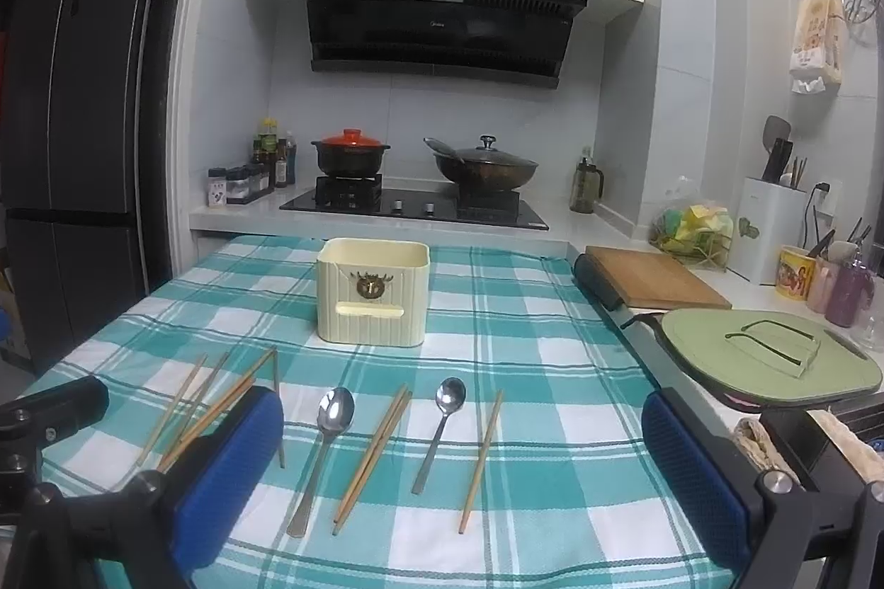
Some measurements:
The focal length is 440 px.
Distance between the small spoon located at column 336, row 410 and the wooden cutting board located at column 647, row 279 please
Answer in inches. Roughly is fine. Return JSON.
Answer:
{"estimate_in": 23}
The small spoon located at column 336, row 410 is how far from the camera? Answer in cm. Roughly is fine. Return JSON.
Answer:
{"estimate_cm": 44}
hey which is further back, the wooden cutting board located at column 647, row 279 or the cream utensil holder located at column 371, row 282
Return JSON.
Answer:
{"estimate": "wooden cutting board"}
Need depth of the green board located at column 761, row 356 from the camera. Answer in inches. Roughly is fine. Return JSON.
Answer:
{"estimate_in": 19}
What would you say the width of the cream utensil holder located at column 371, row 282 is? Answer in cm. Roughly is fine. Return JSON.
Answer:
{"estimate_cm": 15}
